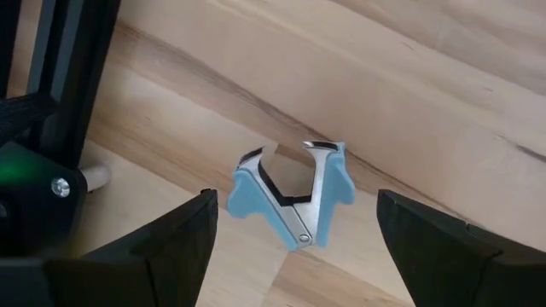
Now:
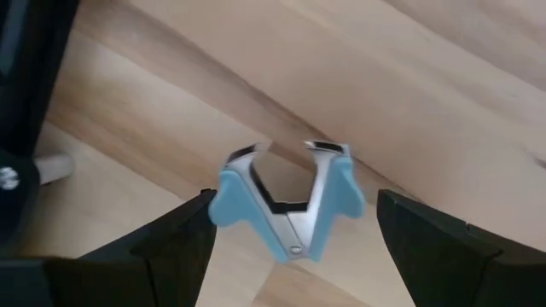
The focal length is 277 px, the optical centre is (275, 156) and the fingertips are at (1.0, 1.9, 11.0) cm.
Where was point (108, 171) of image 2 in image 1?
[140, 178]
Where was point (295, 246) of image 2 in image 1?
[303, 234]
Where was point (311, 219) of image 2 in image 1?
[315, 210]
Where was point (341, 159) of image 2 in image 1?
[334, 155]
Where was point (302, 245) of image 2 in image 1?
[309, 233]
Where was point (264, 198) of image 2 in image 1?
[273, 193]
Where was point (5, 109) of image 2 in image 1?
[57, 130]
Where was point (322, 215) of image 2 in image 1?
[323, 205]
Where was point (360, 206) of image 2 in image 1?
[352, 194]
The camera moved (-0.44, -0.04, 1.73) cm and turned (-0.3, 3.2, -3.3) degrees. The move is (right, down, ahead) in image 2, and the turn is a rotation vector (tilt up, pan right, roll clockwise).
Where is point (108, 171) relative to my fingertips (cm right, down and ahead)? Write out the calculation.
Match in image 1: (140, 178)
Lens distortion: small
With the camera's turn undone = (140, 178) rotated by (0.3, -3.2, 3.3) degrees = (119, 169)
Disparity in x = 119 - 108 = 11 px
Pixels from centre = 119 - 275 = -156 px
Depth = (focal length · move right - pixels from centre · move ahead) / disparity = (277 · (-0.44) - (-156) · 1.73) / 11 = (-121.88 - (-269.88)) / 11 = 148 / 11 = 13.5 cm
Right of the camera = (x - centre x) · depth / focal length = (108 - 275) · 13.5 / 277 = -8.1 cm
Down from the camera = (y - centre y) · depth / focal length = (171 - 156) · 13.5 / 277 = 0.7 cm
From the fingertips = (right, down, depth) - fingertips = (-8.1, 0.7, 13.5) - (1.0, 1.9, 11.0) = (-9.1, -1.2, 2.5) cm
Is that point where the fingertips would close? no
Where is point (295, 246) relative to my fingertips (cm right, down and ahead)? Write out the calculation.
Match in image 1: (303, 234)
Lens distortion: small
With the camera's turn undone = (303, 234) rotated by (0.3, -3.2, 3.3) degrees = (283, 233)
Disparity in y = 233 - 246 = -13 px
Pixels from centre = 233 - 156 = 77 px
Depth = (focal length · move down - pixels from centre · move ahead) / disparity = (277 · (-0.04) - 77 · 1.73) / (-13) = (-11.08 - 133.21) / (-13) = -144.29 / (-13) = 11.1 cm
Right of the camera = (x - centre x) · depth / focal length = (295 - 275) · 11.1 / 277 = 0.8 cm
Down from the camera = (y - centre y) · depth / focal length = (246 - 156) · 11.1 / 277 = 3.6 cm
From the fingertips = (right, down, depth) - fingertips = (0.8, 3.6, 11.1) - (1.0, 1.9, 11.0) = (-0.2, 1.7, 0.1) cm
Is that point where the fingertips would close? maybe
